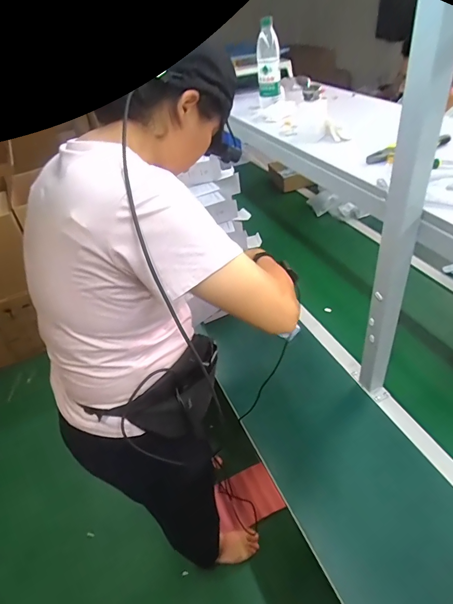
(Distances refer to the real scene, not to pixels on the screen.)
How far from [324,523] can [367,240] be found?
33.48 inches

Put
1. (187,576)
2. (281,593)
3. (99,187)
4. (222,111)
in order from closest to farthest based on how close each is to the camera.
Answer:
(99,187), (222,111), (281,593), (187,576)

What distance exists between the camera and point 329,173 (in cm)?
79.8

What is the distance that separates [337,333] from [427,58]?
72.6 centimetres

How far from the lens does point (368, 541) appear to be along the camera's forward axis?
849 mm

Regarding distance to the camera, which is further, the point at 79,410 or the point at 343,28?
the point at 343,28

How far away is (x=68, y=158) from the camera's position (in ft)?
1.876

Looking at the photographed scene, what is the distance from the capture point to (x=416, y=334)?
3.380 ft

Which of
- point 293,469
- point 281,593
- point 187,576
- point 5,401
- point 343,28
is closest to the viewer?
point 293,469

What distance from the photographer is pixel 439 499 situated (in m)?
0.745

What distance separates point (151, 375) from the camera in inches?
27.11

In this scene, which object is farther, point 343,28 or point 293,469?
point 343,28

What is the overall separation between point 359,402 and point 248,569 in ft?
2.690

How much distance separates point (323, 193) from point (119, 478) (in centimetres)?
125.3

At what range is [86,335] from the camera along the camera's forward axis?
607mm

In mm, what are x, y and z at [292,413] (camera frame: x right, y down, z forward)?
(163, 274, 950)

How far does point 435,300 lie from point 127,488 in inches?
40.78

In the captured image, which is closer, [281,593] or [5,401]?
[281,593]

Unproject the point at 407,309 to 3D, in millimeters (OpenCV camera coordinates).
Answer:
(575, 24, 1230)

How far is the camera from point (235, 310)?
22.70 inches

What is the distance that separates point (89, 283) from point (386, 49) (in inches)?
36.87

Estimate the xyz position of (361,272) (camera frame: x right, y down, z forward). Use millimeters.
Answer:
(420, -93, 1201)

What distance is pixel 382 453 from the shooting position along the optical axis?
815 millimetres
